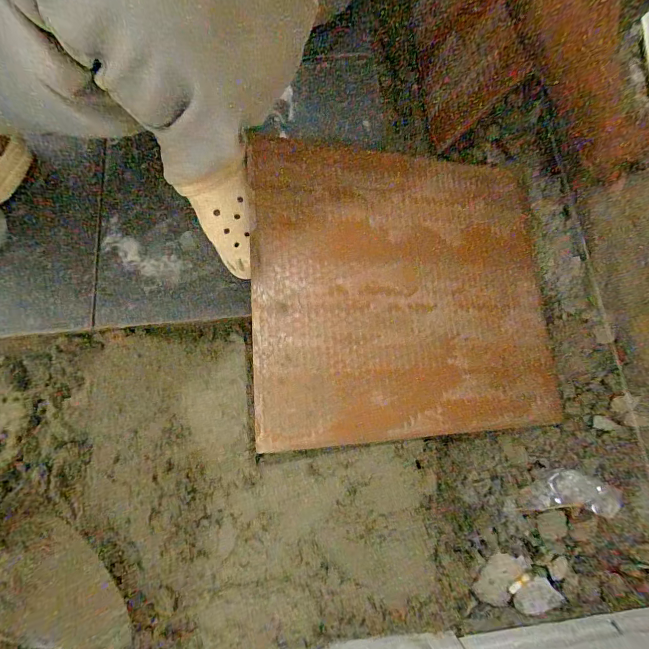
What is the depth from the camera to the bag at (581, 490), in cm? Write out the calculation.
Opposite edges: (530, 488), (621, 497)
True size across the view ~ 11.3 cm
Apparent size = sqrt((621 - 530)**2 + (497 - 488)**2) = 91 px
Focal length ~ 380 px
Depth = focal length * true size / apparent size = 380 * 11.3 / 91 = 47.2 cm
